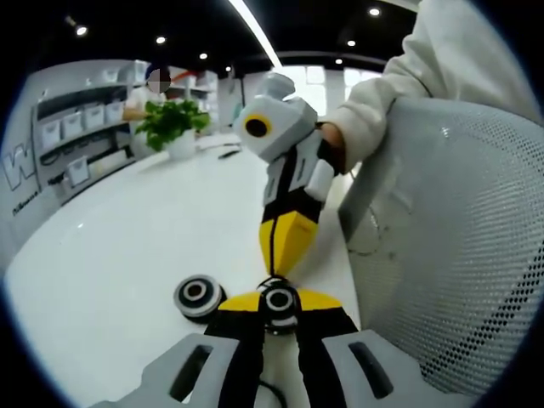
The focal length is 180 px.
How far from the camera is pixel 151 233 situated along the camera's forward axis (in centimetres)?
22.8

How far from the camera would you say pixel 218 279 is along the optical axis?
160 millimetres

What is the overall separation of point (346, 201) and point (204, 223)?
214 mm

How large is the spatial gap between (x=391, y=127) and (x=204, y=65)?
4798 mm

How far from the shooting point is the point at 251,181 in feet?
1.270

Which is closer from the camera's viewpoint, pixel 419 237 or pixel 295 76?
pixel 419 237

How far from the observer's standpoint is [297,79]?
3.839 metres

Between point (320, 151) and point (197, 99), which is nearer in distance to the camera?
point (320, 151)

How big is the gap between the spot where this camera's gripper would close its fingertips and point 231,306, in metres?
0.040

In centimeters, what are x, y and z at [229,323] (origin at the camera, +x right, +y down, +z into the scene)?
(-2.2, 5.5, 7.2)

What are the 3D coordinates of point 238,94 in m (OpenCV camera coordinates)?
(-0.927, -2.808, 3.747)

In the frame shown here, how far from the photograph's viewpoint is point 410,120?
0.155 meters

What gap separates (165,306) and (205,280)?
52 mm

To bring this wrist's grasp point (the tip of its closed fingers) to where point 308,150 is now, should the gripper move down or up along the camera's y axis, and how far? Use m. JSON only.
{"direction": "up", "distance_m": 0.112}

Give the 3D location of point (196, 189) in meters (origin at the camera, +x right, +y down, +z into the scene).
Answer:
(-0.173, -0.042, 0.366)

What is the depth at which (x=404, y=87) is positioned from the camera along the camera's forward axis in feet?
0.538

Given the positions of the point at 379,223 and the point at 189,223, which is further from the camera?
the point at 189,223

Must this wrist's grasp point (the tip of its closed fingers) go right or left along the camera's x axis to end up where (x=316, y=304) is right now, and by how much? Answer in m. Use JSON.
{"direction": "right", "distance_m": 0.019}

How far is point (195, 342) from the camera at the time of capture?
5.2cm

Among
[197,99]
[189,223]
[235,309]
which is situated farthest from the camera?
[197,99]

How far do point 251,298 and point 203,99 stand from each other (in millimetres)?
4268

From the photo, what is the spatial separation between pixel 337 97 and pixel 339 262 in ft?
16.457

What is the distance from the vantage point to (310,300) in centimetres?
9.4

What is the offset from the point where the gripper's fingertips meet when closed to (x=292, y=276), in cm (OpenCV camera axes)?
(1.2, 0.5, 4.6)

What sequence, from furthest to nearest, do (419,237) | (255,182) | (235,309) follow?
(255,182) → (419,237) → (235,309)

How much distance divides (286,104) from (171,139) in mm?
685

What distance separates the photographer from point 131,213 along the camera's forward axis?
29.0 cm
